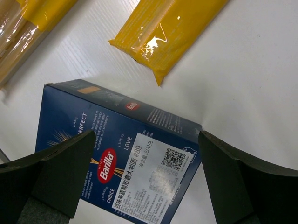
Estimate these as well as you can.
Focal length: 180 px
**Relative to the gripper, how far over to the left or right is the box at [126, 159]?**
2.5 centimetres left

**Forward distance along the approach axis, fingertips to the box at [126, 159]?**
1.1 centimetres

